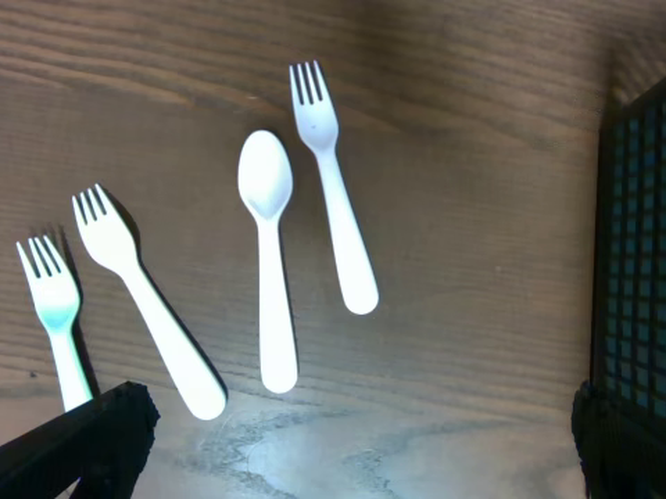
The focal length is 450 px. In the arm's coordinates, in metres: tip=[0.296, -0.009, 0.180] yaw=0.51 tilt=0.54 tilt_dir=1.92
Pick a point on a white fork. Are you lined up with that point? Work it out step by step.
White fork: pixel (314, 108)
Spot straight below the gripper: (328, 324)
Offset right in the picture ≈ -0.011 m
Offset up in the picture ≈ 0.137 m
Picture right, in the arm's axes = (cos(yaw), sin(yaw)) = (cos(0.51), sin(0.51)) = (0.873, 0.488)
Picture up, in the arm's axes = (-sin(yaw), cos(yaw)) = (-0.488, 0.873)
Move = offset right × picture right + offset up × picture up = -0.011 × (0.873, 0.488) + 0.137 × (-0.488, 0.873) = (-0.076, 0.114) m
New position = tip + move = (0.296, -0.009) + (-0.076, 0.114) = (0.220, 0.105) m
Length of the move = √((-0.076)² + 0.114²) = 0.137 m
Lined up (within 0.02 m)? 0.137 ≥ 0.02, so no
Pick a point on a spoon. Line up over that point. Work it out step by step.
Spoon: pixel (264, 165)
Spot straight below the gripper: (328, 324)
Offset right in the picture ≈ -0.040 m
Offset up in the picture ≈ 0.098 m
Picture right, in the arm's axes = (cos(yaw), sin(yaw)) = (cos(0.51), sin(0.51)) = (0.873, 0.488)
Picture up, in the arm's axes = (-sin(yaw), cos(yaw)) = (-0.488, 0.873)
Move = offset right × picture right + offset up × picture up = -0.040 × (0.873, 0.488) + 0.098 × (-0.488, 0.873) = (-0.083, 0.066) m
New position = tip + move = (0.296, -0.009) + (-0.083, 0.066) = (0.213, 0.057) m
Length of the move = √((-0.083)² + 0.066²) = 0.106 m
Already lined up (within 0.02 m)? 0.106 ≥ 0.02, so no
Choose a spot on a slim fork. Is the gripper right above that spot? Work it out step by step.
Slim fork: pixel (52, 282)
Spot straight below the gripper: (328, 324)
Offset right in the picture ≈ -0.165 m
Offset up in the picture ≈ 0.026 m
Picture right, in the arm's axes = (cos(yaw), sin(yaw)) = (cos(0.51), sin(0.51)) = (0.873, 0.488)
Picture up, in the arm's axes = (-sin(yaw), cos(yaw)) = (-0.488, 0.873)
Move = offset right × picture right + offset up × picture up = -0.165 × (0.873, 0.488) + 0.026 × (-0.488, 0.873) = (-0.157, -0.058) m
New position = tip + move = (0.296, -0.009) + (-0.157, -0.058) = (0.139, -0.067) m
Length of the move = √((-0.157)² + (-0.058)²) = 0.167 m
Lined up (within 0.02 m)? 0.167 ≥ 0.02, so no
